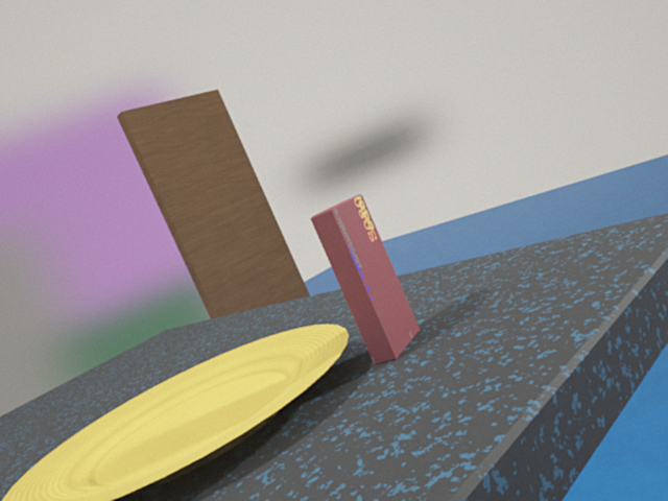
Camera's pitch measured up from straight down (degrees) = 85
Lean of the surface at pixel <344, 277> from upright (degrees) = 0
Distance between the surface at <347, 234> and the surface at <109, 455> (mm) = 170
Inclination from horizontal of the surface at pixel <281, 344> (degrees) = 11
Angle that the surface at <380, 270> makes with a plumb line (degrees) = 0
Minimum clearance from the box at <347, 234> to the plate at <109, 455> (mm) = 8
